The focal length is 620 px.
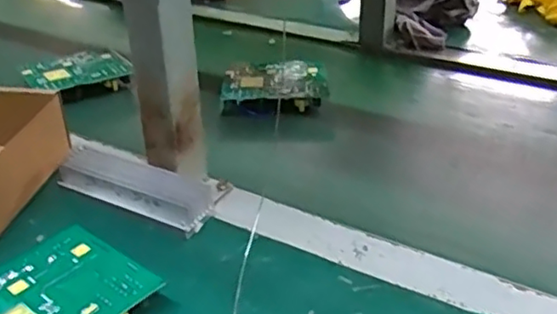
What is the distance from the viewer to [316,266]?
500 millimetres

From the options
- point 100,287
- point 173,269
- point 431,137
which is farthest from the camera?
point 431,137

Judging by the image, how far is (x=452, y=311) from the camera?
1.473 feet

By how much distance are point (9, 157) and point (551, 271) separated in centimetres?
46.8

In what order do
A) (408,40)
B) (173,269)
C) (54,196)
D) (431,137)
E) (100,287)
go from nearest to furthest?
(100,287) < (173,269) < (54,196) < (431,137) < (408,40)

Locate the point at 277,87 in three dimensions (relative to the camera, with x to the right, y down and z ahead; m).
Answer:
(-0.001, -0.085, 0.755)

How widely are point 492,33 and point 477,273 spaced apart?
0.581 meters

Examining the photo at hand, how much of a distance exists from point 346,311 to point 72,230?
232 mm

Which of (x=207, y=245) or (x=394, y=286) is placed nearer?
(x=394, y=286)

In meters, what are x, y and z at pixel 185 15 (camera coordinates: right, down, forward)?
(-0.078, -0.119, 0.523)

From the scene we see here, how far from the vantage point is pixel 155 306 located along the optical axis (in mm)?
461

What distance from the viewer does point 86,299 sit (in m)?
0.441

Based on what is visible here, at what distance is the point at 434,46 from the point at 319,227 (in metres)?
0.453

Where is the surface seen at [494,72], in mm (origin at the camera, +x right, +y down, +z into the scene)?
(293, -114, 838)

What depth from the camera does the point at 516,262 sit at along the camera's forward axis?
510 mm

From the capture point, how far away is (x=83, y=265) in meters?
0.472

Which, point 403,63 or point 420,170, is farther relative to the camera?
point 403,63

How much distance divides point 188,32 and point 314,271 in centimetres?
22.6

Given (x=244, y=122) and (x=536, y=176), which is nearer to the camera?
(x=536, y=176)

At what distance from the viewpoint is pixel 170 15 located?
50.7 cm

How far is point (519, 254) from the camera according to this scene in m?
0.520

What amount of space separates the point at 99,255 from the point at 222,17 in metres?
0.657

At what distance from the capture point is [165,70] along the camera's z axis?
1.710 feet
